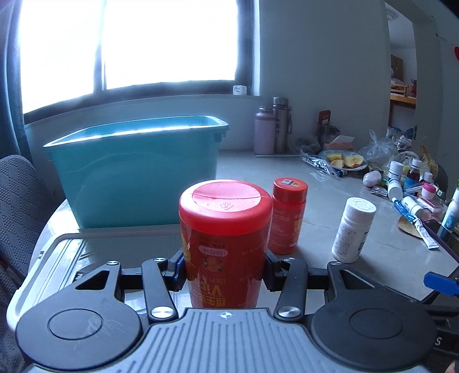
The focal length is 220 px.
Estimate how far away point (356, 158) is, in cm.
71.0
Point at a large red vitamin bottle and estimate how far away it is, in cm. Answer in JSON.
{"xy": [225, 244], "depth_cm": 9.4}
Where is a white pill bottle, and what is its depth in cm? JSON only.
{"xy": [352, 229], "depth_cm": 26.9}
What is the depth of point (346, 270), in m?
0.086
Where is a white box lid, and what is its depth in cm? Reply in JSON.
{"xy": [54, 258], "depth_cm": 24.9}
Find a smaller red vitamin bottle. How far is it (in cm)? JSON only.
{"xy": [288, 217], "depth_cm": 29.0}
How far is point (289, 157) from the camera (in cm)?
83.6
